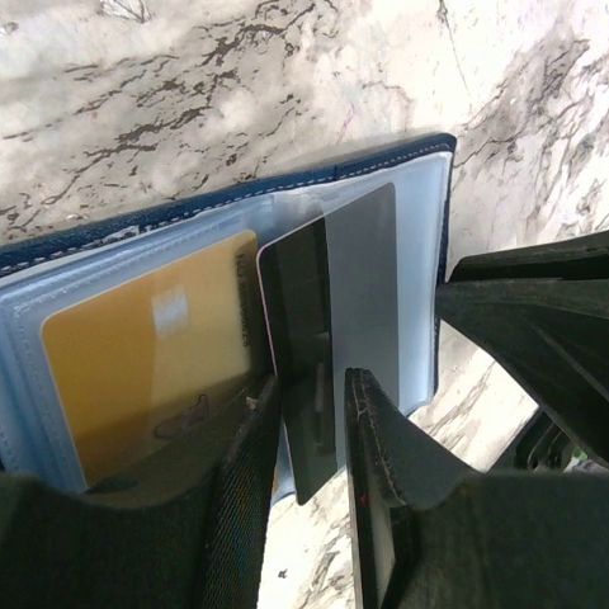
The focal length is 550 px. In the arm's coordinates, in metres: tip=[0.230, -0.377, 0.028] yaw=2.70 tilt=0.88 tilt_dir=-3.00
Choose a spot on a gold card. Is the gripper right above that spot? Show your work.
Gold card: pixel (152, 348)
Going straight down, the gripper lands at: (303, 375)
Error right in the image ≈ -0.040 m
Error up in the image ≈ 0.024 m
Image right, in the arm's axes = (cos(yaw), sin(yaw)) = (cos(2.70), sin(2.70)) = (-0.904, 0.427)
Image up, in the arm's axes = (-sin(yaw), cos(yaw)) = (-0.427, -0.904)
Move = error right × image right + error up × image up = -0.040 × (-0.904, 0.427) + 0.024 × (-0.427, -0.904) = (0.026, -0.039) m
New position = tip + move = (0.230, -0.377) + (0.026, -0.039) = (0.256, -0.416) m
Length of the move = √(0.026² + (-0.039)²) = 0.047 m
Lined up (within 0.02 m)? 0.047 ≥ 0.02, so no
